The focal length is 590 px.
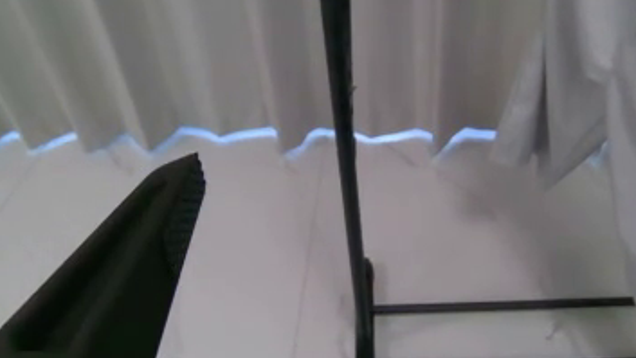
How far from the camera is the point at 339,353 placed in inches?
46.77

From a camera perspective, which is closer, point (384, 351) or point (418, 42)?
point (384, 351)

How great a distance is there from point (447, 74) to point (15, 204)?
1.172 metres

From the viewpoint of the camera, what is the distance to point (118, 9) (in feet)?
4.777

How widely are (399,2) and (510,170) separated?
539 millimetres

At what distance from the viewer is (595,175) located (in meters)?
1.494

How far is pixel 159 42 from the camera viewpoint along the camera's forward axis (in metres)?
1.547

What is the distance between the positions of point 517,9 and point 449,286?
0.680m

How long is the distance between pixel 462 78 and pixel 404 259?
1.678ft

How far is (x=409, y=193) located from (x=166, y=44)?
28.89 inches

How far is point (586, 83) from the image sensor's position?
0.795 m

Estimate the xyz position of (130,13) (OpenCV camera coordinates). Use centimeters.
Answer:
(-44.7, -40.2, 147.5)

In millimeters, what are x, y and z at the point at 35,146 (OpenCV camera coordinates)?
(-803, -92, 1768)

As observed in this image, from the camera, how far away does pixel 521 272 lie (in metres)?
1.287

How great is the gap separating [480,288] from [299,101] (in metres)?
0.696

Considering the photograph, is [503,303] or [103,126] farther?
[103,126]

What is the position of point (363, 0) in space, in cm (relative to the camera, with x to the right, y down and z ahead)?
(11.2, -42.1, 138.5)

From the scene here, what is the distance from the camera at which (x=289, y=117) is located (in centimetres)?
160.9

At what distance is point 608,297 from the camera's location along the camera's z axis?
1.203 metres

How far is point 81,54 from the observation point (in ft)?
5.085
